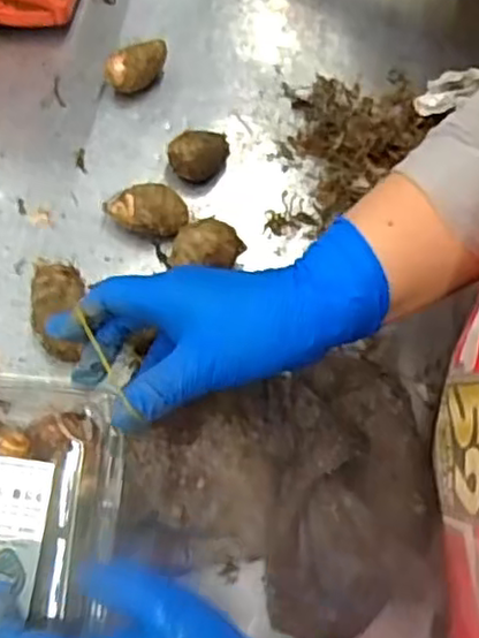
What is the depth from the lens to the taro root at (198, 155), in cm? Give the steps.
Opposite edges: (166, 155), (229, 155)
Physical size across the view: about 4.5 cm
Size in the image = 229 - 166 = 63 px
Focal length: about 780 px
Depth = focal length * physical size / size in the image = 780 * 4.5 / 63 = 55.7 cm
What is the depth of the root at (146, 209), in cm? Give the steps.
Opposite edges: (104, 213), (189, 213)
Physical size across the view: about 5.9 cm
Size in the image = 189 - 104 = 85 px
Depth = focal length * physical size / size in the image = 780 * 5.9 / 85 = 54.1 cm
